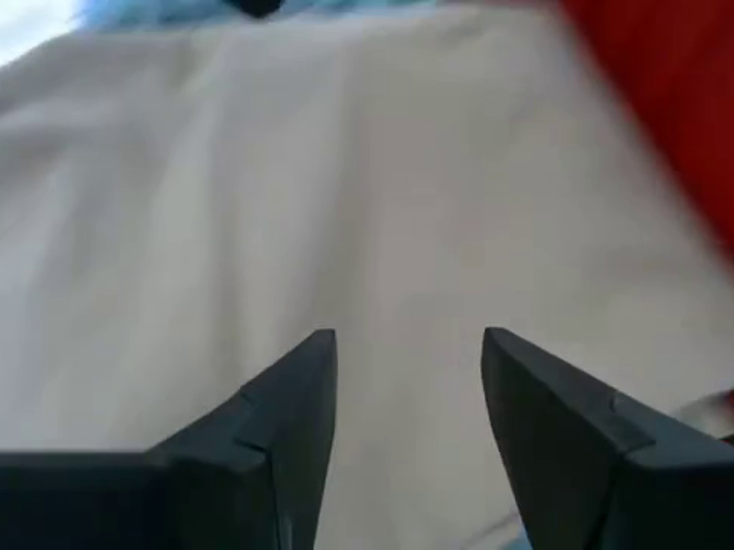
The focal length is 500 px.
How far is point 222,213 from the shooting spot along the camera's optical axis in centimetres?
19.7

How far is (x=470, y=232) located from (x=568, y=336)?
5.4cm

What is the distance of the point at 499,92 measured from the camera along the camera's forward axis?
0.23m

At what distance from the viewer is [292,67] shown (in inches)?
9.08

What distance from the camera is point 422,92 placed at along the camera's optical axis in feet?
0.73

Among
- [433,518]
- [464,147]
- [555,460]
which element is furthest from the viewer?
[464,147]

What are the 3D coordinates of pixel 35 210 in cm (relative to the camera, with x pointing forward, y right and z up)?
(19.6, -13.3, 2.6)

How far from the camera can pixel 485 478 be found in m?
0.16

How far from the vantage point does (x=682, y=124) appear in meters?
0.21

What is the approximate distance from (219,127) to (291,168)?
40 mm

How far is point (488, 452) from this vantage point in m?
0.16

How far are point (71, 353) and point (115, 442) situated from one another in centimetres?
3.7

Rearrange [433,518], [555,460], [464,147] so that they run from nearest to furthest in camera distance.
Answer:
[555,460] → [433,518] → [464,147]

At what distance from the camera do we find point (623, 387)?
17.1cm

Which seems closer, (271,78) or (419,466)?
(419,466)

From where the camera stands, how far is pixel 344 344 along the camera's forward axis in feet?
0.59

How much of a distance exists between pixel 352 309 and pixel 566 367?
0.11 meters

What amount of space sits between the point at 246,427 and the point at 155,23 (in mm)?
260

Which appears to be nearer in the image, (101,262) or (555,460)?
(555,460)

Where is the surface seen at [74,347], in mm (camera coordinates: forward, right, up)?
(175, -105, -26)

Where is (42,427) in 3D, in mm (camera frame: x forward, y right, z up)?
(165, -110, -52)

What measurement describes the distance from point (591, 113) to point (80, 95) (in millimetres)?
231
